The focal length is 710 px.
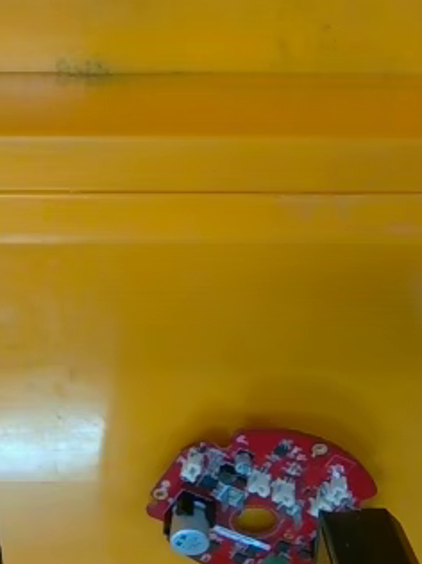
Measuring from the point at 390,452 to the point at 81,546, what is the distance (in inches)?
5.51

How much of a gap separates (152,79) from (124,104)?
0.100ft

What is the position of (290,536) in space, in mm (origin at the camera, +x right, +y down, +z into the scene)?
(33, 107, 312)

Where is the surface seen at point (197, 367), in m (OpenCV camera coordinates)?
(-0.006, 0.033, 0.280)

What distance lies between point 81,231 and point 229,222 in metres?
0.040

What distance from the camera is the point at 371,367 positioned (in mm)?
286

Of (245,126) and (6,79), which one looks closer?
(245,126)

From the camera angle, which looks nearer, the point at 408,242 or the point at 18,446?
the point at 408,242

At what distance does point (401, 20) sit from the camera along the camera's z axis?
227 mm

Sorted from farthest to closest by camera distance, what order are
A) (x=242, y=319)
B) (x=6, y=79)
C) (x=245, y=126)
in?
(x=242, y=319) → (x=6, y=79) → (x=245, y=126)

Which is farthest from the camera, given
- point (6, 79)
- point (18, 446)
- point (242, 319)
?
point (18, 446)

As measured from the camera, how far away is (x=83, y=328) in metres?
0.269

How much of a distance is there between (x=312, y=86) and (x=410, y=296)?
9.2 centimetres

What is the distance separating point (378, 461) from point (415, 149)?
0.166m

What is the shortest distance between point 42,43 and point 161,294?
0.100 metres

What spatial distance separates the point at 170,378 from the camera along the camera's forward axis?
282 mm

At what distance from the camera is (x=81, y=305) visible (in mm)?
264

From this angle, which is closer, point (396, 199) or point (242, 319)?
point (396, 199)

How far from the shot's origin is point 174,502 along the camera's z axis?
0.298 metres

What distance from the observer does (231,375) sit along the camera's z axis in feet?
0.928

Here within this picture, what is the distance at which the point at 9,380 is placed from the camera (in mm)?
277

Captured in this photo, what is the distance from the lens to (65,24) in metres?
0.220

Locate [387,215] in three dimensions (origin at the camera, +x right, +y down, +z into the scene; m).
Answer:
(0.047, -0.018, 0.189)
